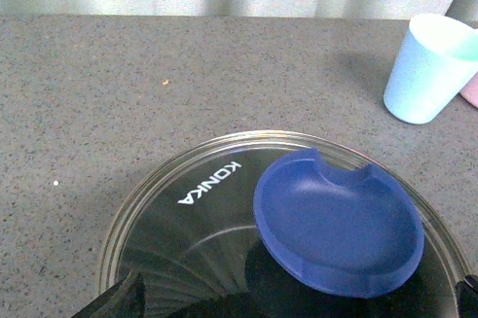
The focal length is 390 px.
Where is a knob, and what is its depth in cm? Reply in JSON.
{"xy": [338, 221], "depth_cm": 13.8}
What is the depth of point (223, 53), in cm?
40.6
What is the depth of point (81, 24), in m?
0.39
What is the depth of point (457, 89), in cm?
34.8
